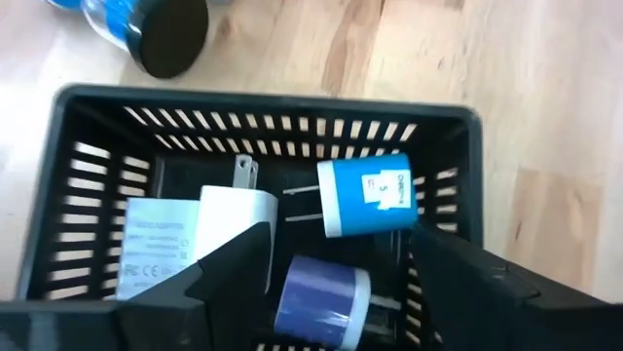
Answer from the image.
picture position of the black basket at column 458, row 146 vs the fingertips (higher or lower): higher
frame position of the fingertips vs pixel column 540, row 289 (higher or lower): higher
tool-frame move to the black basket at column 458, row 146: right by 4 centimeters, up by 3 centimeters, forward by 2 centimeters
